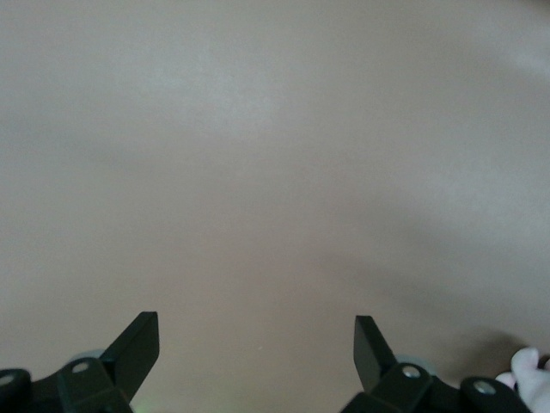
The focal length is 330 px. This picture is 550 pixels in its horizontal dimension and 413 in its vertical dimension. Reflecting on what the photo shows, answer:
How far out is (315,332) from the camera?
0.573 meters

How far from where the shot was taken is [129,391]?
0.124 meters

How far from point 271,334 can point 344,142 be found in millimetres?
349

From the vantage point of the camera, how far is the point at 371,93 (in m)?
0.500

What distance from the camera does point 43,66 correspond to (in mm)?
550

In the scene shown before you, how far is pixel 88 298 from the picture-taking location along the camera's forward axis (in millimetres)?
612

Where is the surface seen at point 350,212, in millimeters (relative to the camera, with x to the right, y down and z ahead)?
(116, 3, 533)

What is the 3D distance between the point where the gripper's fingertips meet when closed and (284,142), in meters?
0.400

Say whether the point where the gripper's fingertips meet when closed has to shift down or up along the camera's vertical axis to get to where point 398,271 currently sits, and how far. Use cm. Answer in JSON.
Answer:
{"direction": "down", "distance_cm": 3.7}

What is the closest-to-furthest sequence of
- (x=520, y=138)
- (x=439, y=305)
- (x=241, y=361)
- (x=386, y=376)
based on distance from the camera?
(x=386, y=376), (x=520, y=138), (x=439, y=305), (x=241, y=361)

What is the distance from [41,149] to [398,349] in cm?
70.4

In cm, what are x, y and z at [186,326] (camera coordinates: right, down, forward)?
(-16.4, 21.0, 59.9)

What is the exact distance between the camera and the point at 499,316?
535 millimetres

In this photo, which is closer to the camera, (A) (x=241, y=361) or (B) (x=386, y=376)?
(B) (x=386, y=376)

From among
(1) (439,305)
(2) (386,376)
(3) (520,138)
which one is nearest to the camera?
(2) (386,376)

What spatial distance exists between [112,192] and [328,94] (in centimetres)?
39.7

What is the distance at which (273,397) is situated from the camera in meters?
0.603

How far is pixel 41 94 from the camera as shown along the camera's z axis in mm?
557

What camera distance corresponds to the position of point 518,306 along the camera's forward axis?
0.529 m

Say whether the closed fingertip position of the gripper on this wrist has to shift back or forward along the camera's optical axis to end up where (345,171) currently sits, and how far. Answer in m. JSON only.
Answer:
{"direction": "forward", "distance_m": 0.359}

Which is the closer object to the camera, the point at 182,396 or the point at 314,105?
the point at 314,105

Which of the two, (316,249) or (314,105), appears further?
(316,249)

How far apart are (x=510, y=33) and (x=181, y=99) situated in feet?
1.618

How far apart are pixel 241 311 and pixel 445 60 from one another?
51.1cm

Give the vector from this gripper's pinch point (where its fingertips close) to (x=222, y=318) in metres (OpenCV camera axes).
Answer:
(-0.088, 0.130, 0.424)

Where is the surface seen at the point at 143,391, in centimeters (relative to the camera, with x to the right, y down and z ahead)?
(-25.6, 34.6, 63.2)

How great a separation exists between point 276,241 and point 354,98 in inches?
10.07
